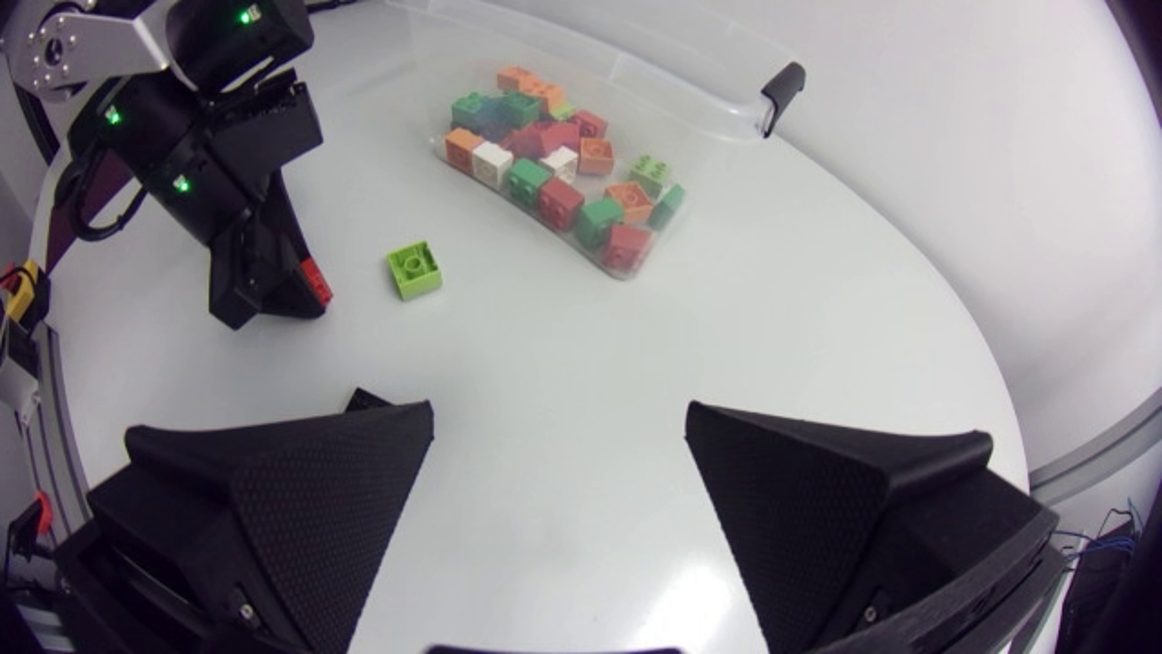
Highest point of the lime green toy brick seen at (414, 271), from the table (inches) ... 0.9
